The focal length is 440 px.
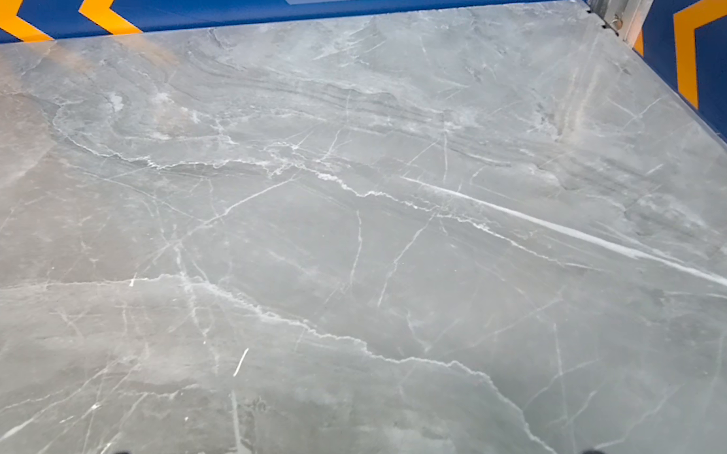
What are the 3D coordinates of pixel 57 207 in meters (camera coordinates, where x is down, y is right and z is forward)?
(-0.010, -0.171, 0.244)

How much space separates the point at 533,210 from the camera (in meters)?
0.236

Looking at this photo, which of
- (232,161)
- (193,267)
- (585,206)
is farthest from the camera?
(232,161)

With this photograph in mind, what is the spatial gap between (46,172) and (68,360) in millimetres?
132

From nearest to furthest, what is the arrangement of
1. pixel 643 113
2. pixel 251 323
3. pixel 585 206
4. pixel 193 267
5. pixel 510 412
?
pixel 510 412, pixel 251 323, pixel 193 267, pixel 585 206, pixel 643 113

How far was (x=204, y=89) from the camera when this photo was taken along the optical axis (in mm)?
318

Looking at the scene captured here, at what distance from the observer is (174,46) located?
0.358 meters

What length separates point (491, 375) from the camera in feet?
0.589

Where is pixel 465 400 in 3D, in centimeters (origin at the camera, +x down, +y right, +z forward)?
(6.3, 4.0, 17.3)

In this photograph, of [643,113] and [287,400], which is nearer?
[287,400]

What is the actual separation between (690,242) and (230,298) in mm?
226

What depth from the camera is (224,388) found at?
0.579 feet

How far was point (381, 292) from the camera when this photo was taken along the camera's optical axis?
8.07 inches

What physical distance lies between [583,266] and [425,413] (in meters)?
0.105

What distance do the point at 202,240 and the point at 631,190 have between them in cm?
23.3

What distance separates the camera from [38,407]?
172 millimetres

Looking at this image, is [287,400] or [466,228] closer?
[287,400]

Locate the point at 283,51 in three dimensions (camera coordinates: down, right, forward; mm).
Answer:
(-131, -64, 349)

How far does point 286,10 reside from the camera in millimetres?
420

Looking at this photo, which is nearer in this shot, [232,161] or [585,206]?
[585,206]

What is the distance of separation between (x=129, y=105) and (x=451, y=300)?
0.838 feet

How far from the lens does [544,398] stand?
173mm

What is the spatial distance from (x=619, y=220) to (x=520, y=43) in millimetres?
180
